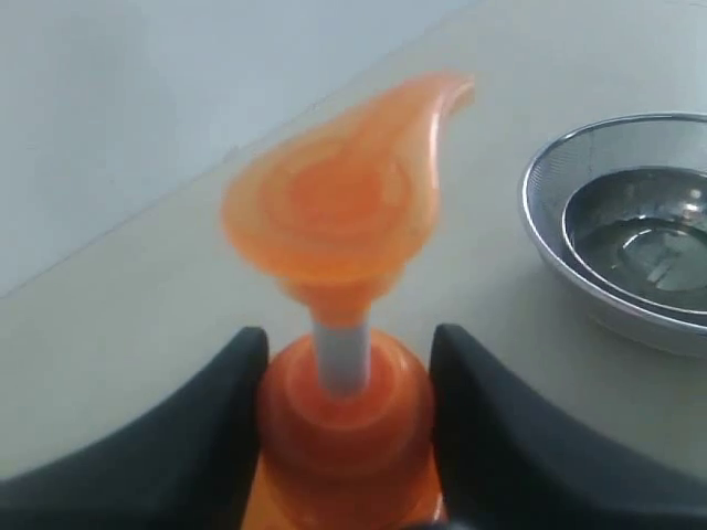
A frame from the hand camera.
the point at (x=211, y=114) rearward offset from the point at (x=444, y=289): 134 millimetres
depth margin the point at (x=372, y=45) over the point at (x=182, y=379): 274 millimetres
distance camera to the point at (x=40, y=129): 465 millimetres
